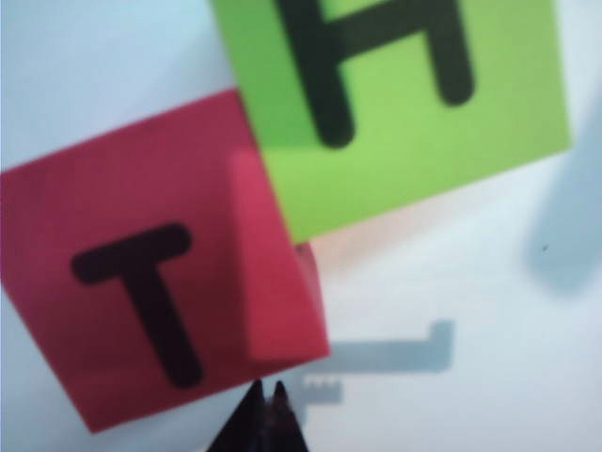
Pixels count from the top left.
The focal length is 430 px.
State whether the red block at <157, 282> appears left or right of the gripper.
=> left
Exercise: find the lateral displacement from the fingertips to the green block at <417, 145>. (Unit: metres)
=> right: 0.028 m
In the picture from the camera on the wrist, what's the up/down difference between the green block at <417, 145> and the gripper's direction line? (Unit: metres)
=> up: 0.056 m
